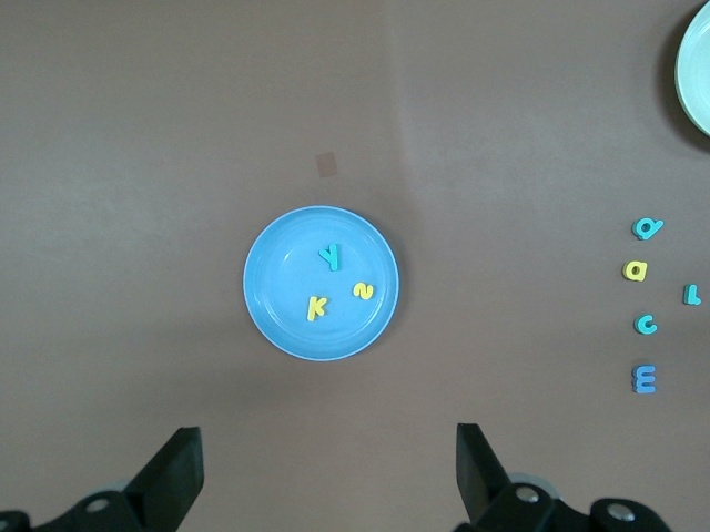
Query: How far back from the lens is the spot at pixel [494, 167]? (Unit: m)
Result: Approximately 0.546m.
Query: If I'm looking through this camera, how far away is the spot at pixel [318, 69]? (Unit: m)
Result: Approximately 0.543m.
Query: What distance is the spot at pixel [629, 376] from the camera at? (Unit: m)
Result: Approximately 0.564m.
